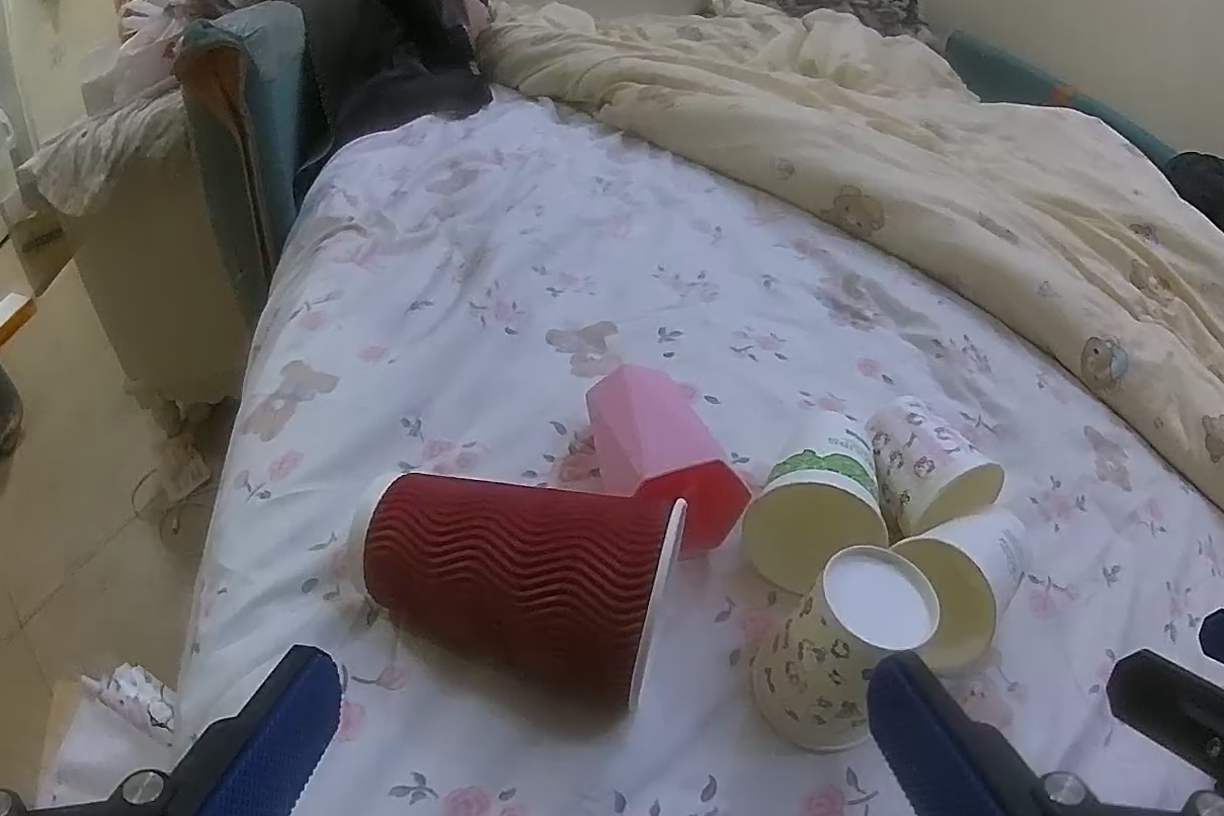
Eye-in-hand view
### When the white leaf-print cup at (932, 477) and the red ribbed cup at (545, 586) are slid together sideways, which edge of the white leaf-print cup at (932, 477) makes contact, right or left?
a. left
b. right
a

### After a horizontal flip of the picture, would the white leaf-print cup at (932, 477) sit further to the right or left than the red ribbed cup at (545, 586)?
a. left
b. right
a

